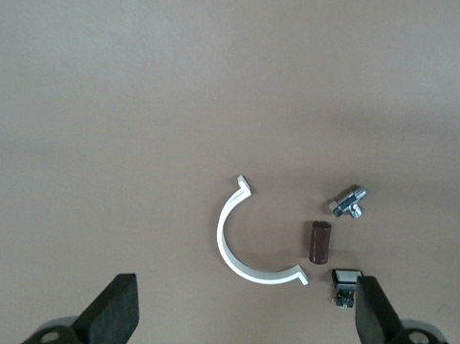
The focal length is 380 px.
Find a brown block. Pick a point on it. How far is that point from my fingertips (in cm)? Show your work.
Where the fingertips would meet: at (246, 296), depth ~ 16.4 cm
Brown block: at (320, 241), depth ~ 56.7 cm
Forward = object depth - fingertip depth = 56.7 - 16.4 = 40.3 cm
Right of the fingertips ~ 8.7 cm
Down from the fingertips ~ 6.8 cm
Distance = sqrt(forward**2 + right**2 + down**2) = sqrt(40.3**2 + 8.7**2 + 6.8**2) = 41.8 cm
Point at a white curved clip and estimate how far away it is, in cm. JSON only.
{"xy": [234, 262], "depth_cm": 58.1}
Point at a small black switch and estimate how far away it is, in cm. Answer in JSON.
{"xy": [343, 284], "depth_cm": 57.8}
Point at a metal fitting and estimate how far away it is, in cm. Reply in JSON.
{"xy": [349, 202], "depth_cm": 56.0}
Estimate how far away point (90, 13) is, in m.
0.506
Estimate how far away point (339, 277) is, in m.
0.585
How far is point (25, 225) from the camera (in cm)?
56.8
